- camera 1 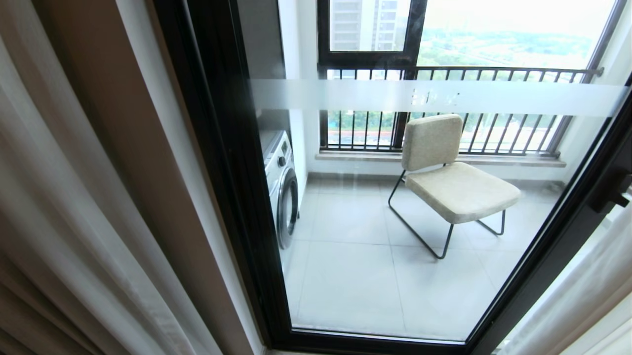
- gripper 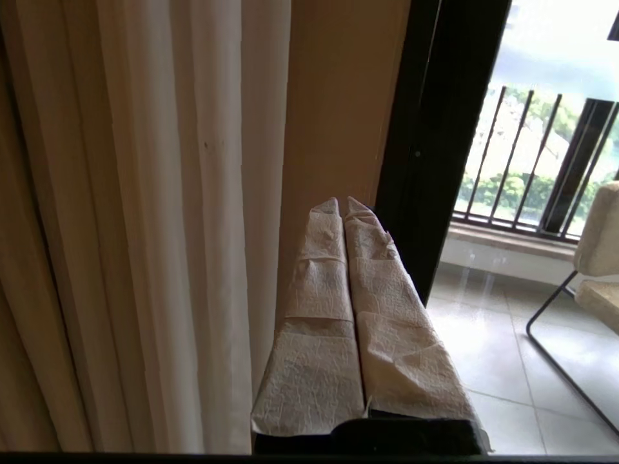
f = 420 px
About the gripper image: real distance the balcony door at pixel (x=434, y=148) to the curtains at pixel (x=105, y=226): 0.45 m
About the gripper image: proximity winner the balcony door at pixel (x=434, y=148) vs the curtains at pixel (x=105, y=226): The curtains
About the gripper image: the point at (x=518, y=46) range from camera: 1.85 m
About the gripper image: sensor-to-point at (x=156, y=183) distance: 0.39 m
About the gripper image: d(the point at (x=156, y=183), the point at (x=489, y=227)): 2.09 m
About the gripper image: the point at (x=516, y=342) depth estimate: 1.86 m
